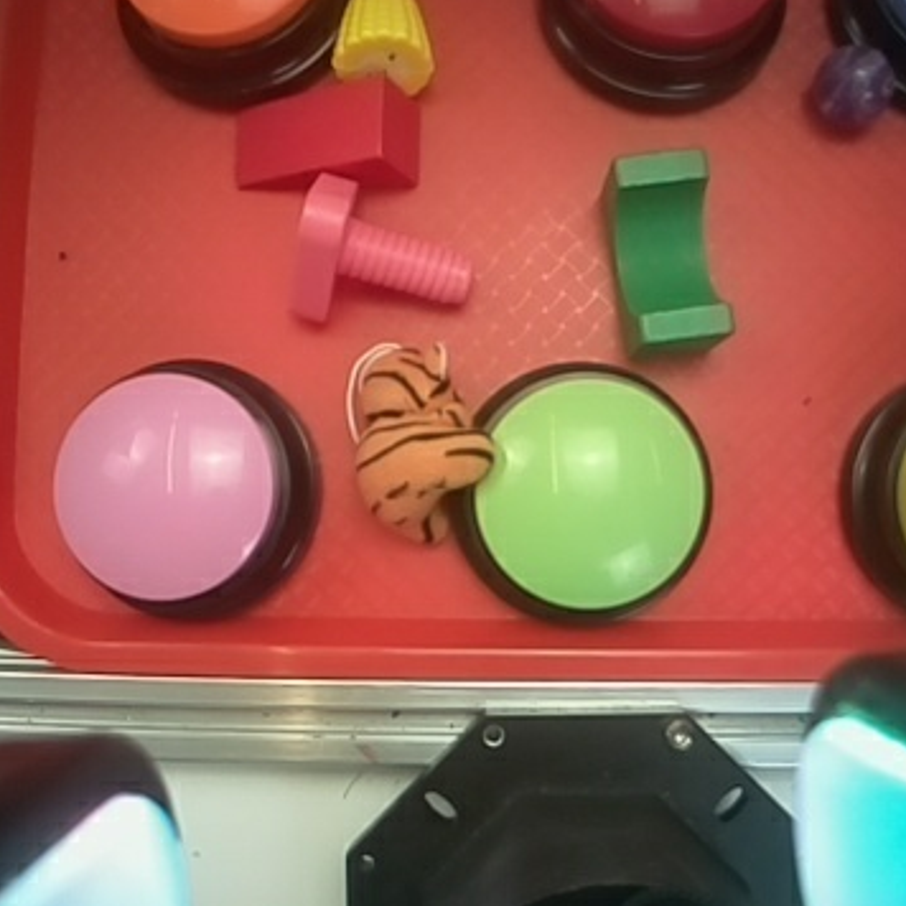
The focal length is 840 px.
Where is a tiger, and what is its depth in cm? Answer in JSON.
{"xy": [421, 444], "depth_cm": 25.0}
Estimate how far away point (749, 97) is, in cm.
30.4
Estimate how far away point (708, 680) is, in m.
0.27
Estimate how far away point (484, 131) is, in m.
0.30
